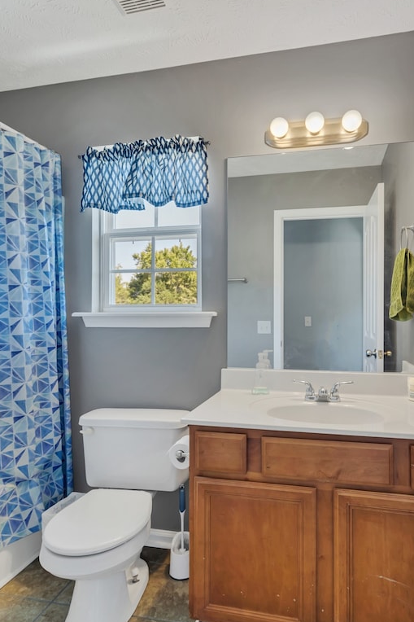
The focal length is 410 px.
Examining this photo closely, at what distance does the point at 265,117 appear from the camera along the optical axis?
2.02 m

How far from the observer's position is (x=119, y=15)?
1783 mm

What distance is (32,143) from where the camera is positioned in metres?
2.08

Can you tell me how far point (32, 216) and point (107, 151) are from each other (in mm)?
513

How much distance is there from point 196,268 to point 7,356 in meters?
0.99

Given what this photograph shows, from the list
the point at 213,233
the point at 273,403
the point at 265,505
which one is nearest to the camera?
the point at 265,505

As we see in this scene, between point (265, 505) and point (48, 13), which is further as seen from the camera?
point (48, 13)

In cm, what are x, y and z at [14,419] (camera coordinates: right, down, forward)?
(-88, 50, 195)

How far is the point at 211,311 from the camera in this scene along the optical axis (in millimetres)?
2089

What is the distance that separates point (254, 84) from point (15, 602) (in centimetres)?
260

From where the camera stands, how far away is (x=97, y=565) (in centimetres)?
147

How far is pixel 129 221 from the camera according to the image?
2.32 m

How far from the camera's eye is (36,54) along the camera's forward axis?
6.79 ft

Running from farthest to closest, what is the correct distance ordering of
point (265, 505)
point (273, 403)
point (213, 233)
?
point (213, 233), point (273, 403), point (265, 505)

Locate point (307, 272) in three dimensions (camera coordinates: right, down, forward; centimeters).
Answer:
(47, -18, 193)

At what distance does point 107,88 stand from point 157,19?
0.56 metres

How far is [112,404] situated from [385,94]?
2027 millimetres

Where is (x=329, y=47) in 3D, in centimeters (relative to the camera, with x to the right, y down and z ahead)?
(58, -124, 193)

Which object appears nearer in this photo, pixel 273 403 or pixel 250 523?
pixel 250 523

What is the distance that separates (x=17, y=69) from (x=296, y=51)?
1.42 m

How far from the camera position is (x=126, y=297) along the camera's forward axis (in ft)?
7.61

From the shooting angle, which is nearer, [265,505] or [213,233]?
[265,505]

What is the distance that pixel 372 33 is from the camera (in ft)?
6.07
